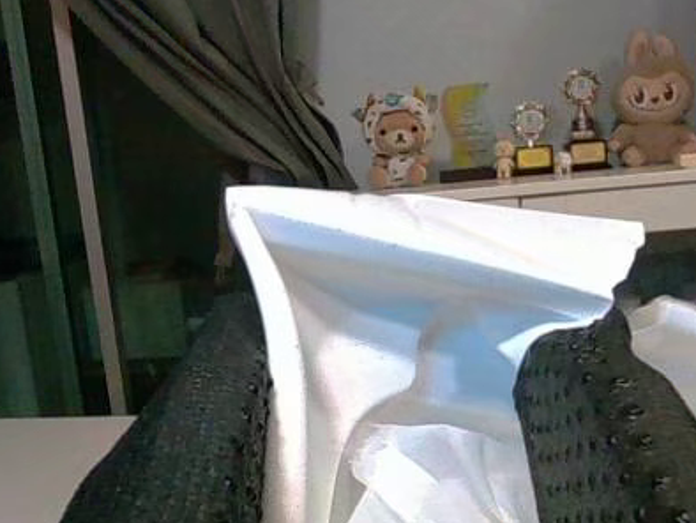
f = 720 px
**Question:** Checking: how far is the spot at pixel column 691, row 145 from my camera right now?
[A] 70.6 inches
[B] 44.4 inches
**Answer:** B

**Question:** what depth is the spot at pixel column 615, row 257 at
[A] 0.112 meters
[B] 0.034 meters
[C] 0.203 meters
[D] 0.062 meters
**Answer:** A

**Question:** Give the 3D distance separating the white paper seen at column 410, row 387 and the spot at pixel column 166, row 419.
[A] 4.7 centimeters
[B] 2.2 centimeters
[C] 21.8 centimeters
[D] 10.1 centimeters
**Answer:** A

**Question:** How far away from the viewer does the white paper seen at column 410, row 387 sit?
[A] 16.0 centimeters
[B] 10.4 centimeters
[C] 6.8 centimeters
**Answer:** B

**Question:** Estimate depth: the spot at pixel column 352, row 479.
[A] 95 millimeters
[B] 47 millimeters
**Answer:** A

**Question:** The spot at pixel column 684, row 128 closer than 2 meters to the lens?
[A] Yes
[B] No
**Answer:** A

